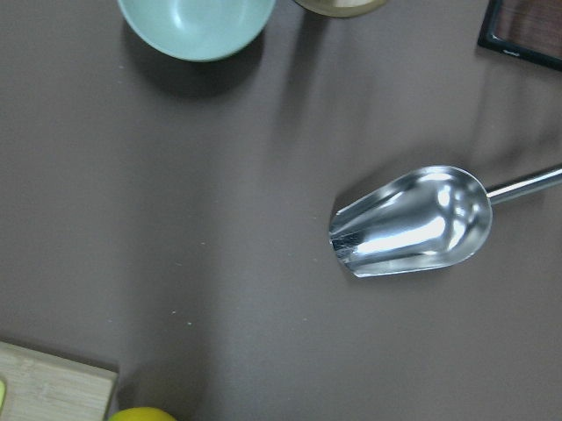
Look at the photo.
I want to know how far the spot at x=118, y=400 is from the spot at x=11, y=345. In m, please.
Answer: 0.118 metres
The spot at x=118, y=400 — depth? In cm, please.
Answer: 41.6 centimetres
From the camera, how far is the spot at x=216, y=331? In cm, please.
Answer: 41.5 centimetres
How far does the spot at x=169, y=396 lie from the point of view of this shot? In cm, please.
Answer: 41.8 centimetres
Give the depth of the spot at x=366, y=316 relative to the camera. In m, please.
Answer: 0.421 metres
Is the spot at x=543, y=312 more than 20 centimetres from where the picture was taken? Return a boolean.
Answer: True
